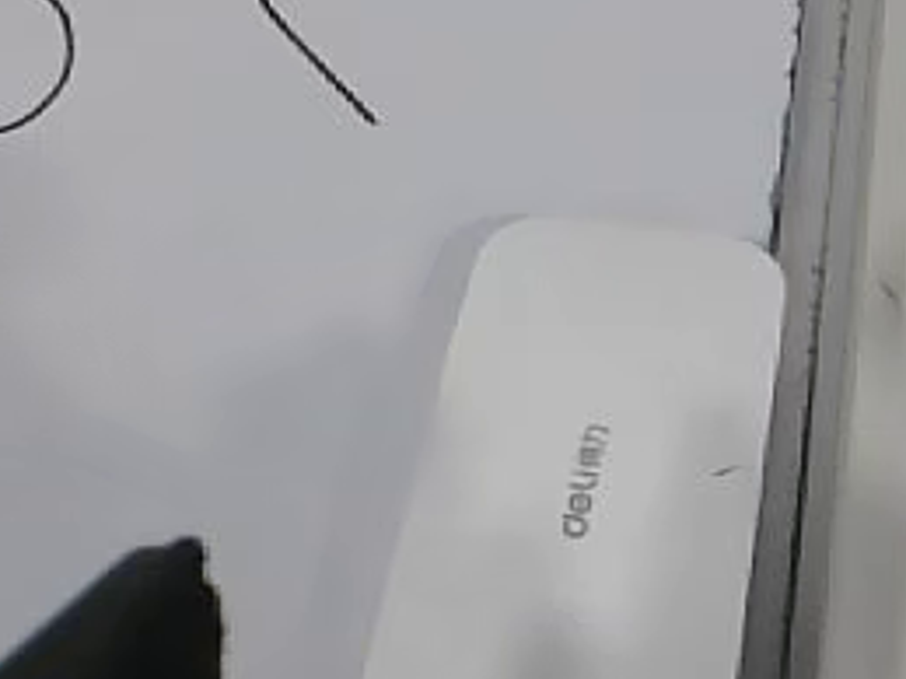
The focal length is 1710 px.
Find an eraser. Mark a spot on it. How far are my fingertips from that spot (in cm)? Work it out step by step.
Where the fingertips would meet: at (632, 650), depth ≈ 12.1 cm
Eraser: at (571, 565), depth ≈ 29.5 cm
Forward = object depth − fingertip depth = 29.5 − 12.1 = 17.4 cm
Right of the fingertips ≈ -1.2 cm
Down from the fingertips ≈ 2.2 cm
Total distance = √(forward² + right² + down²) = √(17.4² + (-1.2)² + 2.2²) = 17.6 cm
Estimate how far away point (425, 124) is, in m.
0.397
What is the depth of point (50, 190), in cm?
38.5
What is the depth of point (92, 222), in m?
0.380
